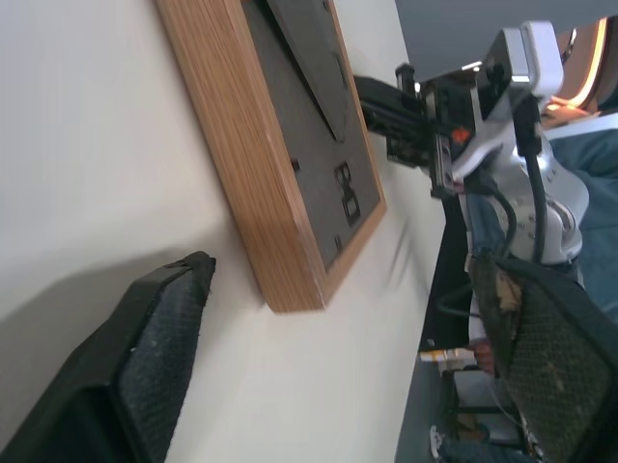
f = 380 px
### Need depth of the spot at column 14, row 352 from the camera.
The range from the camera to the spot at column 14, row 352 is 0.070 m.

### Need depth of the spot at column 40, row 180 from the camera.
The range from the camera to the spot at column 40, row 180 is 0.078 m.

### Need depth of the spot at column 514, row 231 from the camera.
The range from the camera to the spot at column 514, row 231 is 0.294 m.

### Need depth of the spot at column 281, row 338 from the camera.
The range from the camera to the spot at column 281, row 338 is 0.153 m.

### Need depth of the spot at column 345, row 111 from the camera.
The range from the camera to the spot at column 345, row 111 is 0.185 m.

